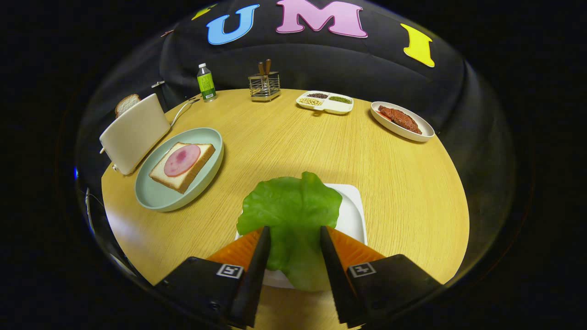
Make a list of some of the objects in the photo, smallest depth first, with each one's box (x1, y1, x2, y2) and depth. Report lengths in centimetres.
1. white divided dish: [263, 184, 367, 289]; 15.1 cm
2. bread slice: [149, 142, 215, 194]; 17.4 cm
3. pink ham slice: [164, 144, 201, 177]; 20.3 cm
4. cooked meat piece: [379, 105, 422, 134]; 31.4 cm
5. white divided dish: [296, 90, 354, 115]; 35.9 cm
6. green bottle: [197, 63, 217, 102]; 38.7 cm
7. metal wire basket: [248, 72, 281, 101]; 39.6 cm

